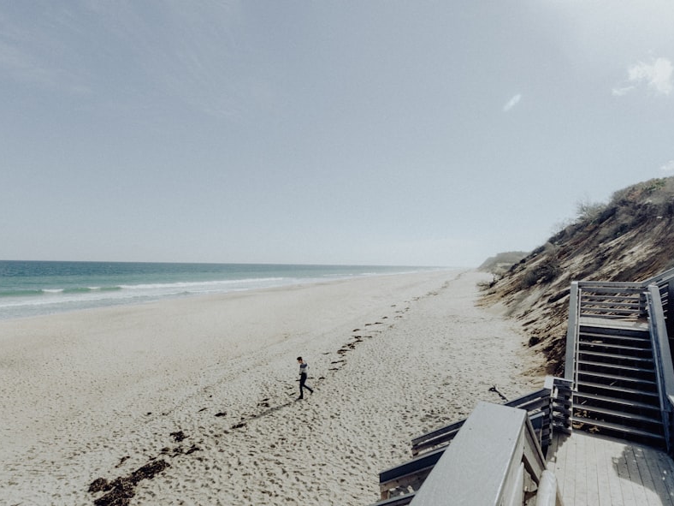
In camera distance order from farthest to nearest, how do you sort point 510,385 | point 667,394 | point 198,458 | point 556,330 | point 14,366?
point 14,366
point 556,330
point 510,385
point 198,458
point 667,394

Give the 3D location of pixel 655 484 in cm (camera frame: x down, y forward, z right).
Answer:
(350, 524, 480)

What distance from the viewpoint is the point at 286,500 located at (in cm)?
668

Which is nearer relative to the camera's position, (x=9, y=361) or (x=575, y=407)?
(x=575, y=407)

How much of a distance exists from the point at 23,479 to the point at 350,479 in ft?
26.1

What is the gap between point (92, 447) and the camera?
9.03 meters

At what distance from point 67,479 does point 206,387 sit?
193 inches

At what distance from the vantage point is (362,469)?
739 centimetres

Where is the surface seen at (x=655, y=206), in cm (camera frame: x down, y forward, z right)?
(-234, 1780, 1627)

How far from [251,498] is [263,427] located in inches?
103

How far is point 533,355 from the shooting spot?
12081mm

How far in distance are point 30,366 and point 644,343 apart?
75.2 feet

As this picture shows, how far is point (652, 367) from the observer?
7945 millimetres

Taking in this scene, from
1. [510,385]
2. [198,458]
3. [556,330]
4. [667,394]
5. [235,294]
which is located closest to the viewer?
[667,394]

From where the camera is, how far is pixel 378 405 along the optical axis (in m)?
10.1

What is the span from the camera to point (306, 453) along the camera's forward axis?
26.6 feet

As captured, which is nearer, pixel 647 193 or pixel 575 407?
pixel 575 407

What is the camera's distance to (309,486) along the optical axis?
6.99m

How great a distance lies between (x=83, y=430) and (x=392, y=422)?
30.2ft

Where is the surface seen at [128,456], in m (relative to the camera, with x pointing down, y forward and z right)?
(5.26, 8.51, -5.39)

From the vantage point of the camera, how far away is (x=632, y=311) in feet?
32.1

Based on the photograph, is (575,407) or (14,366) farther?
(14,366)

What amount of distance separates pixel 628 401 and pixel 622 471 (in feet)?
7.82
